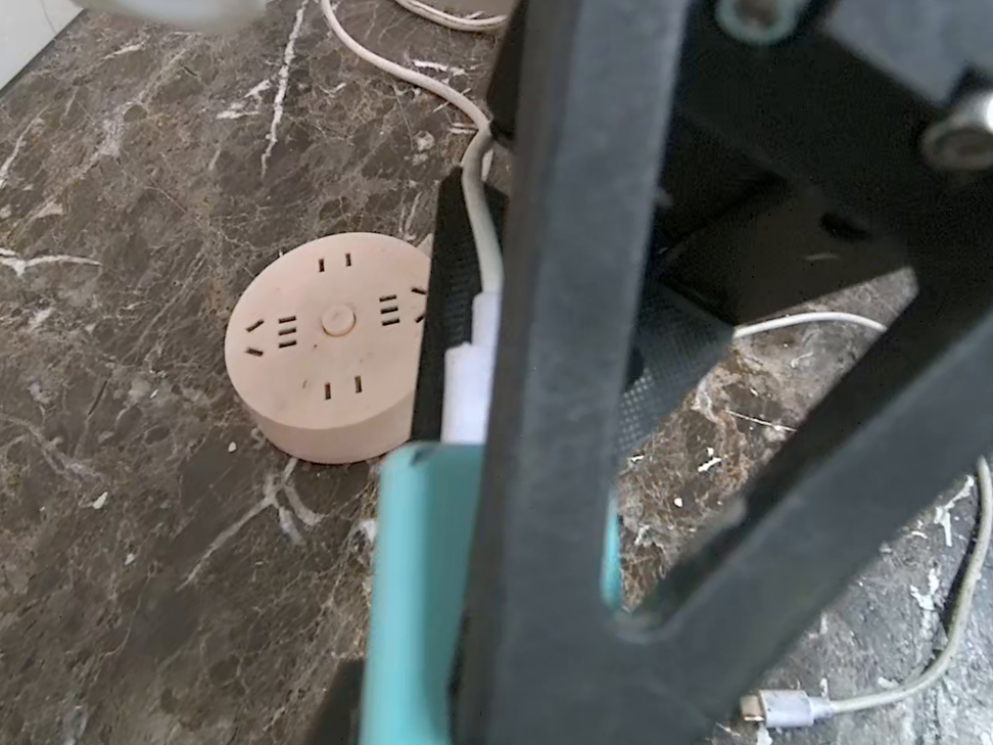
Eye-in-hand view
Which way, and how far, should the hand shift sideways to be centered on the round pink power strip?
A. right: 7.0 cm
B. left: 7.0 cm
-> B
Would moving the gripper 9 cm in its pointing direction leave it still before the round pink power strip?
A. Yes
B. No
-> A
